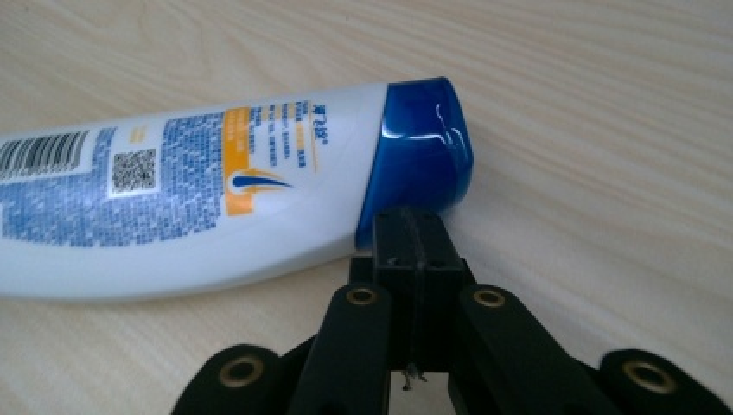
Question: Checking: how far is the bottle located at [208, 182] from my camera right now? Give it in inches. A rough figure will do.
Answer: 4 in

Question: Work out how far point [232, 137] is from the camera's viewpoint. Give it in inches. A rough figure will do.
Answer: 4 in

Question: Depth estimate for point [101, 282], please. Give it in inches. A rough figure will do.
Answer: 4 in

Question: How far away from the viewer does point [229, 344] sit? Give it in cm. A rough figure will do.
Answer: 12 cm

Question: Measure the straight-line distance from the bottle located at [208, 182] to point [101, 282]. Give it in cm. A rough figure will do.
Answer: 4 cm

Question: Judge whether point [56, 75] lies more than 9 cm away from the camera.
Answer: Yes

